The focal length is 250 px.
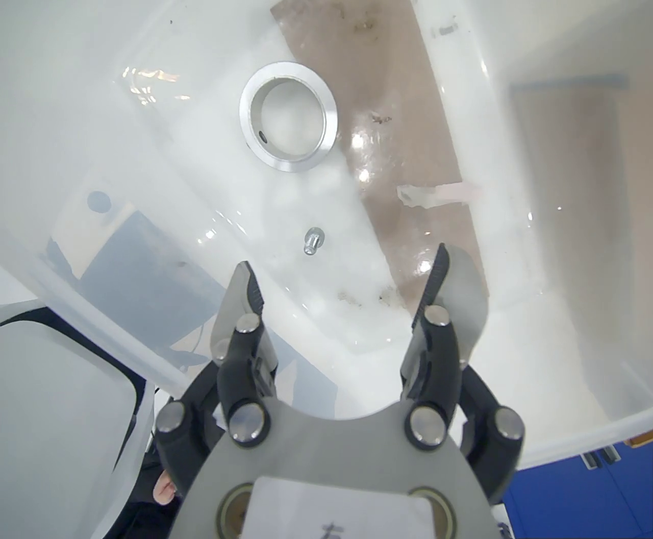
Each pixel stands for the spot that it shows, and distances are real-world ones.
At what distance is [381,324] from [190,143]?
0.19 meters

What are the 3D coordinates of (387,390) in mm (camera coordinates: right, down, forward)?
(57, 141, 257)

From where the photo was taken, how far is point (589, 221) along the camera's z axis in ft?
0.49

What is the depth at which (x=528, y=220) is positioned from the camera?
154 mm

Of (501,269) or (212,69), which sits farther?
(501,269)

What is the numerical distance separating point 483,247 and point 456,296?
0.318 ft

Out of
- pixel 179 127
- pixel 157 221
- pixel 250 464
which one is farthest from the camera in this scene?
pixel 157 221

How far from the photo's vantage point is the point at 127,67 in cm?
11.9

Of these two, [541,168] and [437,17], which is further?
[541,168]

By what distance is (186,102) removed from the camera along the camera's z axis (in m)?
0.13

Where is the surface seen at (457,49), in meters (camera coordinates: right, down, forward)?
(0.060, -0.102, 0.114)

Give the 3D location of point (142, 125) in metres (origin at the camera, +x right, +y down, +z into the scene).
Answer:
(-0.113, -0.078, 0.134)

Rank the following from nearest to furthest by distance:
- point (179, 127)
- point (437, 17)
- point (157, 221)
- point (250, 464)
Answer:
point (250, 464)
point (437, 17)
point (179, 127)
point (157, 221)

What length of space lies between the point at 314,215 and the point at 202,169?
7.5 cm

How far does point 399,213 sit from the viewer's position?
0.517 ft

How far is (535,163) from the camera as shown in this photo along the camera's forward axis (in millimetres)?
136

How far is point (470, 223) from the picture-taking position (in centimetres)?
15.9

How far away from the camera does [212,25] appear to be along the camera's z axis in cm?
11.1

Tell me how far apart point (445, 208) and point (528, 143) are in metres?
0.05

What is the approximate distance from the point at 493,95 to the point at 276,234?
5.76 inches

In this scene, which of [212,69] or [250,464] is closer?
[250,464]

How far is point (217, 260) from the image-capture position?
174 millimetres
